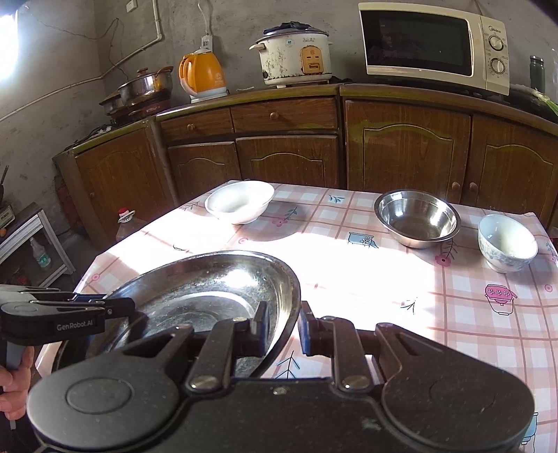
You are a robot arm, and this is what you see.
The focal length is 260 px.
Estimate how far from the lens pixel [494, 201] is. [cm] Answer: 59.2 cm
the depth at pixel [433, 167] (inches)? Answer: 25.3 in
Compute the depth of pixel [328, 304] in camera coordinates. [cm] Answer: 36.3 cm
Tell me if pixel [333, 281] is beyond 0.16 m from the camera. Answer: yes
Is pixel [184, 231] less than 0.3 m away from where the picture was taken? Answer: no
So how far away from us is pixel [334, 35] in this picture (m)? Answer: 0.877 m
